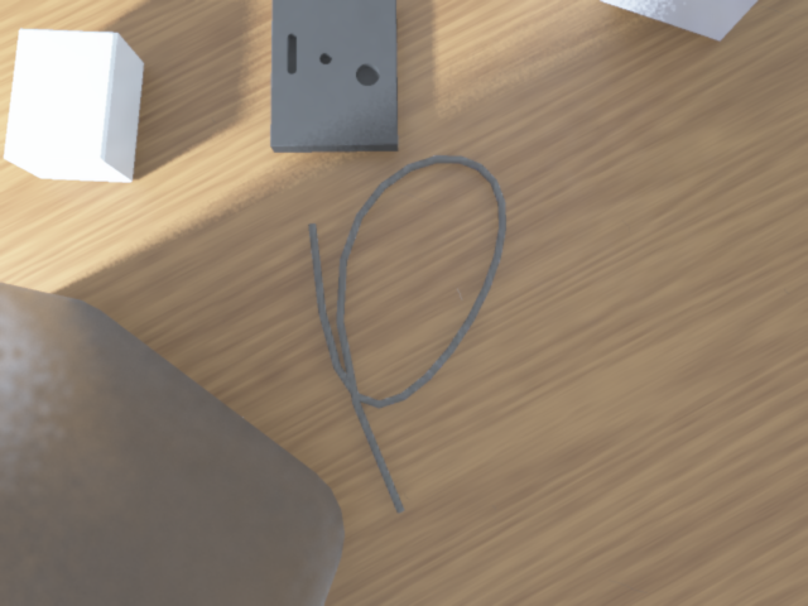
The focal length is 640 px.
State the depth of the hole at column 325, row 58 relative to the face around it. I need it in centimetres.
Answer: 0.5 cm
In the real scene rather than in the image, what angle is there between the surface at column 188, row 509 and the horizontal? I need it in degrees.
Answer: 90°
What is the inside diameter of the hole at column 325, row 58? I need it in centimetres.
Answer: 0.6 cm
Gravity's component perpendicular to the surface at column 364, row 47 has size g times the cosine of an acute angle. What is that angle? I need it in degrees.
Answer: 0°
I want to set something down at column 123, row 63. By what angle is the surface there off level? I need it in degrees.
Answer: 90°
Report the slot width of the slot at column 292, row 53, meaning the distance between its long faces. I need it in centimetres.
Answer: 0.5 cm
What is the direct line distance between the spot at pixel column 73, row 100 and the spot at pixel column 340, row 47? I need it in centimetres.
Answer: 12.1 cm
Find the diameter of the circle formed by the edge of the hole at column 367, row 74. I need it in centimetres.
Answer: 1.1 cm
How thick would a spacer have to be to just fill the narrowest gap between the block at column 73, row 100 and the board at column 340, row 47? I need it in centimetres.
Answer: 6.4 cm
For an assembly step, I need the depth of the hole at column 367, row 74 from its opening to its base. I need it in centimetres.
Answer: 0.5 cm
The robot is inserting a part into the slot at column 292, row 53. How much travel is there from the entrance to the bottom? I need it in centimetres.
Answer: 0.5 cm
